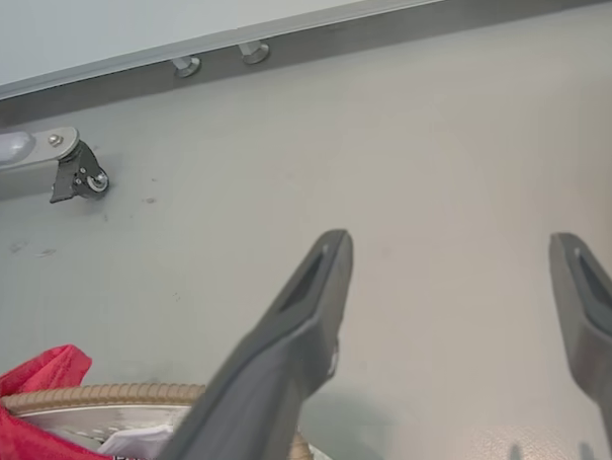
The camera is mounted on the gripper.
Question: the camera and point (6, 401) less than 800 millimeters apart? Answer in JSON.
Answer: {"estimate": true}

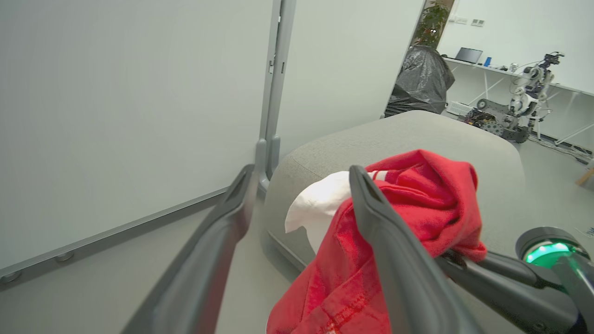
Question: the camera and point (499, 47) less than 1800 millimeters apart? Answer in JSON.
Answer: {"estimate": false}

